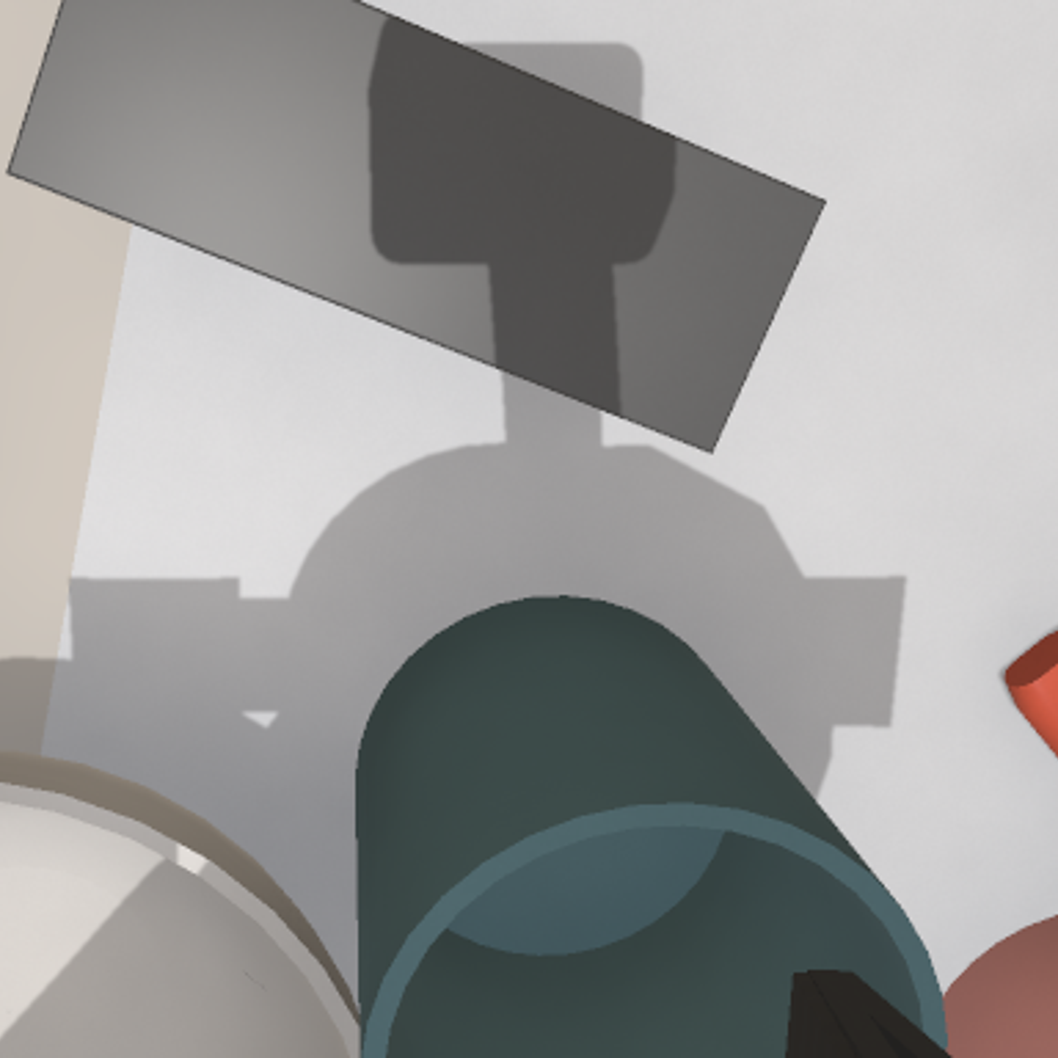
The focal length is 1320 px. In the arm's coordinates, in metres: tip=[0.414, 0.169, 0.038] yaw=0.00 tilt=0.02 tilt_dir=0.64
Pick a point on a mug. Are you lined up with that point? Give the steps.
Mug: pixel (613, 913)
Going straight down, the gripper lands at: (354, 617)
Offset right in the picture ≈ 0.051 m
Offset up in the picture ≈ -0.060 m
Picture right, in the arm's axes = (cos(yaw), sin(yaw)) = (cos(0.00), sin(0.00)) = (1.000, 0.000)
Picture up, in the arm's axes = (-sin(yaw), cos(yaw)) = (0.000, 1.000)
Move = offset right * picture right + offset up * picture up = 0.051 * (1.000, 0.000) + (-0.060) * (0.000, 1.000) = (0.051, -0.060) m
Goal = tip + move = (0.414, 0.169) + (0.051, -0.060) = (0.465, 0.109) m
Length of the move = sqrt(0.051^2 + (-0.060)^2) = 0.079 m
Lined up (within 0.02 m)? 0.079 >= 0.02, so no
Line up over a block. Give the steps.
Block: pixel (425, 194)
Going straight down, the gripper lands at: (354, 617)
Offset right in the picture ≈ 0.009 m
Offset up in the picture ≈ 0.076 m
Picture right, in the arm's axes = (cos(yaw), sin(yaw)) = (cos(0.00), sin(0.00)) = (1.000, 0.000)
Picture up, in the arm's axes = (-sin(yaw), cos(yaw)) = (0.000, 1.000)
Move = offset right * picture right + offset up * picture up = 0.009 * (1.000, 0.000) + 0.076 * (0.000, 1.000) = (0.009, 0.076) m
Goal = tip + move = (0.414, 0.169) + (0.009, 0.076) = (0.423, 0.245) m
Length of the move = sqrt(0.009^2 + 0.076^2) = 0.077 m
Lined up already (within 0.02 m)? 0.077 >= 0.02, so no
